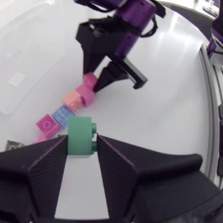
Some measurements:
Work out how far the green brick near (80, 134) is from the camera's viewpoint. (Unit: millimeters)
107

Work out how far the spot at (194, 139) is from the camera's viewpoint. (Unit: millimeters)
260

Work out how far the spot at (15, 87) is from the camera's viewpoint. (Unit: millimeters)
279

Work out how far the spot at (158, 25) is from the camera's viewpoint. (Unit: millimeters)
487

